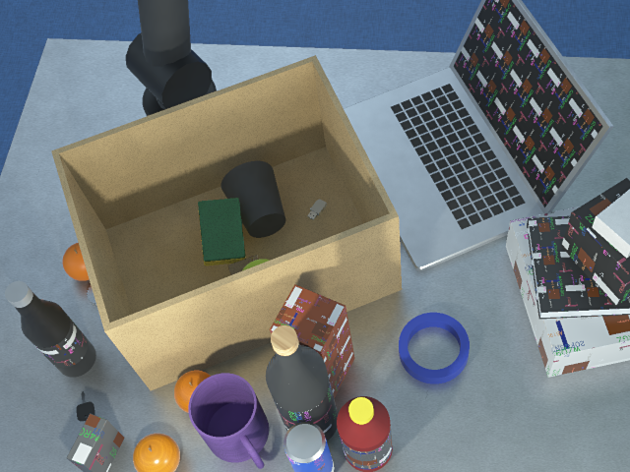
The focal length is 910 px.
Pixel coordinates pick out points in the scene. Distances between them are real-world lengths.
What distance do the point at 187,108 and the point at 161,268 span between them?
0.884ft

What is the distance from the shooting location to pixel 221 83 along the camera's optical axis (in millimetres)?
1599

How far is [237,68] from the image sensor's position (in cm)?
161.2

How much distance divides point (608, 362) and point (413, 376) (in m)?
0.28

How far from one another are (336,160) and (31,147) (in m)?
0.53

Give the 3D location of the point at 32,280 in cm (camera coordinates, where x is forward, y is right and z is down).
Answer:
(144.2, -44.3, 7.0)

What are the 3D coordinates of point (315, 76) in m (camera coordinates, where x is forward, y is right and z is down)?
(1.340, 0.001, -0.236)

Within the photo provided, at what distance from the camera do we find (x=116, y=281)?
53.43 inches

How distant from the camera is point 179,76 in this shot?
1.44m

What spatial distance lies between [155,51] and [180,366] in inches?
19.28

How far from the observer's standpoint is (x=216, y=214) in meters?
1.35

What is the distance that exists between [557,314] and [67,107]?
3.005 feet

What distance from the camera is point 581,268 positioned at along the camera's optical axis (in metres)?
1.24

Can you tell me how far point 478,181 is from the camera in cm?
143.3

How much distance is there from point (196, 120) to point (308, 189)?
23.3 cm

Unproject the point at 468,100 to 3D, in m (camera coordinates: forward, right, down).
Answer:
(1.513, 0.256, -0.227)

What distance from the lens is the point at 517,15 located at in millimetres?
1369

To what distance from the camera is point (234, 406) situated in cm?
130.2
